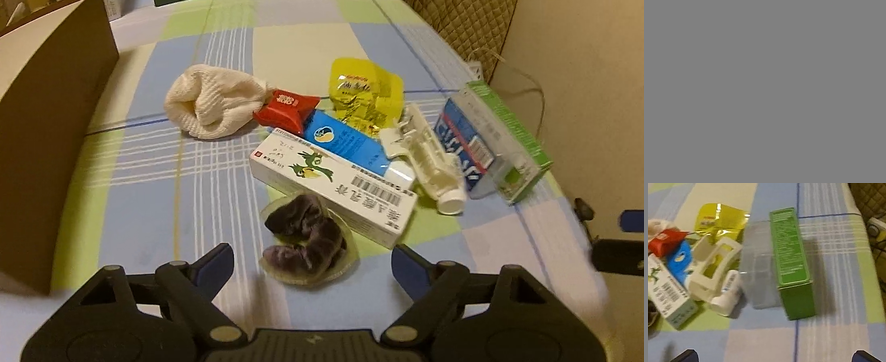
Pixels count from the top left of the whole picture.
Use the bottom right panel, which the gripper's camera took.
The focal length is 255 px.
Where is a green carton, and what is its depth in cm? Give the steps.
Position in the image: (793, 260)
Edge pixels: (774, 267), (807, 261)
Size in the image = sqrt((807 - 774)**2 + (267 - 261)**2) = 34 px
True size ~ 3.0 cm
Distance = focal length * true size / size in the image = 255 * 3.0 / 34 = 22.5 cm
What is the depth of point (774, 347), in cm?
25.1
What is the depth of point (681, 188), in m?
0.491
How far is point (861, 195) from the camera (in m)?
0.715
